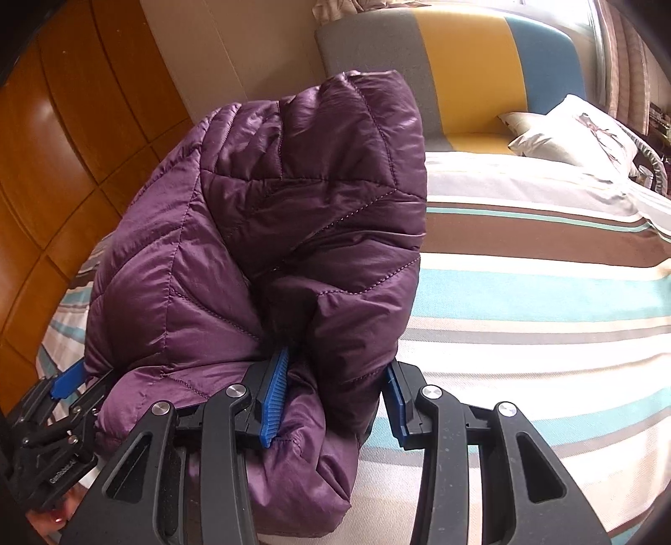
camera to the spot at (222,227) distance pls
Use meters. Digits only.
0.108
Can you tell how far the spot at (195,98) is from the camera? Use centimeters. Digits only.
109.5
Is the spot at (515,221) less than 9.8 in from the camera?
yes
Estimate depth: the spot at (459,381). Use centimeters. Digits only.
11.8
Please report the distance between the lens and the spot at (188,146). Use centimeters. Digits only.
11.2
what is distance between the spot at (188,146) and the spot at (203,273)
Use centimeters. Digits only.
7.5
